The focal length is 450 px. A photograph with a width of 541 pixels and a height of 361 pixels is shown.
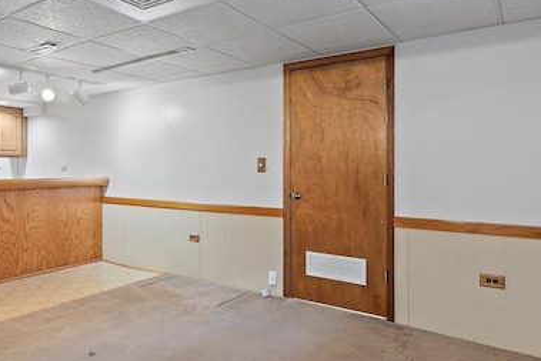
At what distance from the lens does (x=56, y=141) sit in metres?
5.95

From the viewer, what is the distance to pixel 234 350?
2.97 m

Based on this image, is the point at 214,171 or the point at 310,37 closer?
the point at 310,37

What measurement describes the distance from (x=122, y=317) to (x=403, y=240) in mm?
2263

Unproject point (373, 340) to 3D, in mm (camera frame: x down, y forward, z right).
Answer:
(1102, 3319, 684)

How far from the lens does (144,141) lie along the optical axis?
5.10m

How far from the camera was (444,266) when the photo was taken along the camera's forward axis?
3.53 metres

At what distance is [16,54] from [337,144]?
9.37ft

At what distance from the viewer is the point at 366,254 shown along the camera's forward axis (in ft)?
12.6

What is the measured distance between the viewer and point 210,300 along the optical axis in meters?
4.01

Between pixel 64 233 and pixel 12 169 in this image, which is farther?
pixel 12 169

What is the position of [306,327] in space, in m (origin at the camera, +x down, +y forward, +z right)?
(1.09, 3.49, 0.24)

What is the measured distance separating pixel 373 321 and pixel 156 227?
2.52 m

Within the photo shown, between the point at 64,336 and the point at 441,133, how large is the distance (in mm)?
3086

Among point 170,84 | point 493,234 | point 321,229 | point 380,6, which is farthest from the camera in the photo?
point 170,84

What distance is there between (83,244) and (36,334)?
2298 millimetres

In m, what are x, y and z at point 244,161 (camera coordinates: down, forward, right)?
(-0.19, 4.41, -0.27)

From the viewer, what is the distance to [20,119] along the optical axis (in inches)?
244

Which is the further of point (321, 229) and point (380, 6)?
point (321, 229)

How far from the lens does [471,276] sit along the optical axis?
11.3 feet

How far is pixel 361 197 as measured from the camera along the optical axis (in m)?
3.84

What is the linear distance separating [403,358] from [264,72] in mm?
2613

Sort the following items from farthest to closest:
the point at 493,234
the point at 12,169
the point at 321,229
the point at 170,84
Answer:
the point at 12,169 → the point at 170,84 → the point at 321,229 → the point at 493,234
